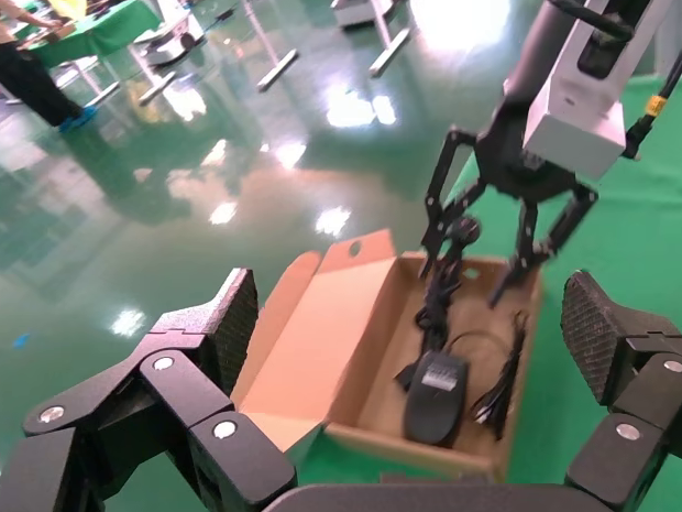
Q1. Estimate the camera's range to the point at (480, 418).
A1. The camera is 465 millimeters from the point at (480, 418).

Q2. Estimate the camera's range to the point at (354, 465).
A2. The camera is 504 millimeters from the point at (354, 465).

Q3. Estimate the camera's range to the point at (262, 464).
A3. The camera is 84 millimeters from the point at (262, 464).

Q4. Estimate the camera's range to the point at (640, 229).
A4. The camera is 552 millimeters from the point at (640, 229).

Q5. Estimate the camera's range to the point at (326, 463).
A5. The camera is 520 millimeters from the point at (326, 463).

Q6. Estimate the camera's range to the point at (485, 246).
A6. The camera is 630 millimeters from the point at (485, 246).

